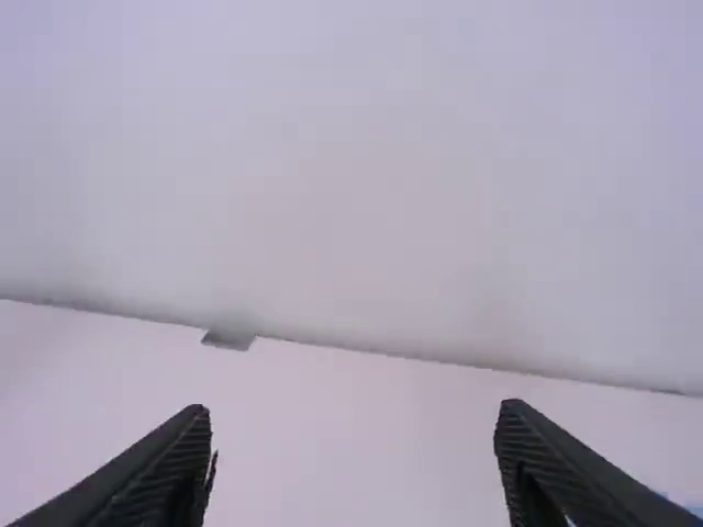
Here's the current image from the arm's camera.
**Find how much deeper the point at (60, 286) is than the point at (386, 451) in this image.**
My estimate is 0.185 m.

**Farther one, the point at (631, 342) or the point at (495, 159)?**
The point at (631, 342) is more distant.

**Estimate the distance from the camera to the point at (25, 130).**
0.519 m.

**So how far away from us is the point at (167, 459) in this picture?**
0.073 m or so.

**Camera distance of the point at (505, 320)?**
Roughly 0.537 m from the viewpoint.

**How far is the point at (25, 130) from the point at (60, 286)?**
About 0.226 m apart.

